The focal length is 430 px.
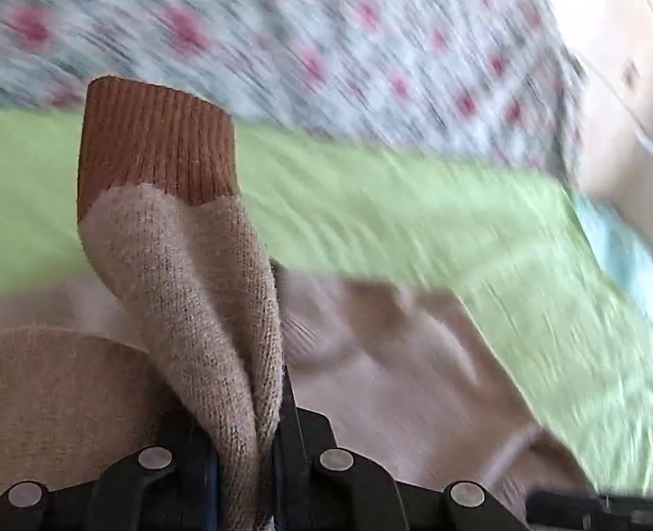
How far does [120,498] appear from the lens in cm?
6.1

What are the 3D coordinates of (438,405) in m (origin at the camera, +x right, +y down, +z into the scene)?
(0.093, 0.111, 0.322)

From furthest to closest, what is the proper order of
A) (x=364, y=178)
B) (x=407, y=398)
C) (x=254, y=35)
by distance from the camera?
(x=364, y=178) → (x=254, y=35) → (x=407, y=398)

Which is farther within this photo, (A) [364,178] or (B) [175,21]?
(A) [364,178]

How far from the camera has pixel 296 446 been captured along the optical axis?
0.086 meters

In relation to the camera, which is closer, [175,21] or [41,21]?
[41,21]

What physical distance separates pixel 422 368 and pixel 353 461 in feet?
0.901

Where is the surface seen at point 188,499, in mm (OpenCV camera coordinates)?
(-24, 44, 68)

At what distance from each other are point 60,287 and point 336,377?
0.205 m

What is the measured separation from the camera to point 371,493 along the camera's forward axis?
7.1 centimetres

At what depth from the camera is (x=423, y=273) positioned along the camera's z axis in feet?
1.482

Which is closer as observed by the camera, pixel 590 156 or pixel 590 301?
pixel 590 301

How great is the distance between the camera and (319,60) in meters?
0.454

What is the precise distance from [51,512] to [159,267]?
0.063m

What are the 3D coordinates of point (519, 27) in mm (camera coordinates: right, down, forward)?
(355, -401, 604)

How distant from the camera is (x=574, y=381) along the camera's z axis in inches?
16.17

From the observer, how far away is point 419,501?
0.075 meters

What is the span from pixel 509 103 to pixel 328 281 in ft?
1.704

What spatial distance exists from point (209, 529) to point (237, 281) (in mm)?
62

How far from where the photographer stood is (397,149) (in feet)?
1.930

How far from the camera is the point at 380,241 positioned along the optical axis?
45.4 centimetres

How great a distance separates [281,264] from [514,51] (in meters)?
0.578

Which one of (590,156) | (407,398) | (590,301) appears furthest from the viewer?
(590,156)
